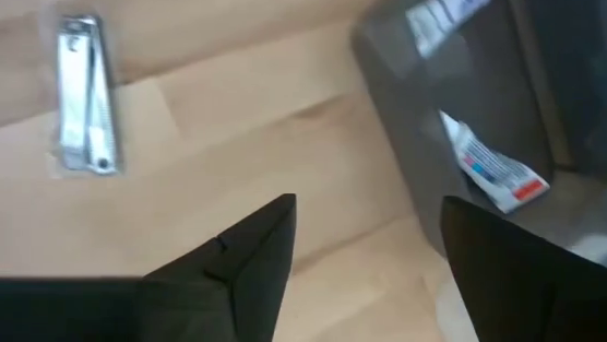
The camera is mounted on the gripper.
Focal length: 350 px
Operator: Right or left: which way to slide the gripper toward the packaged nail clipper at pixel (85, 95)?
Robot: left
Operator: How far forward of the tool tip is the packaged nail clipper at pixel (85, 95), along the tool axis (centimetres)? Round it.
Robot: 8
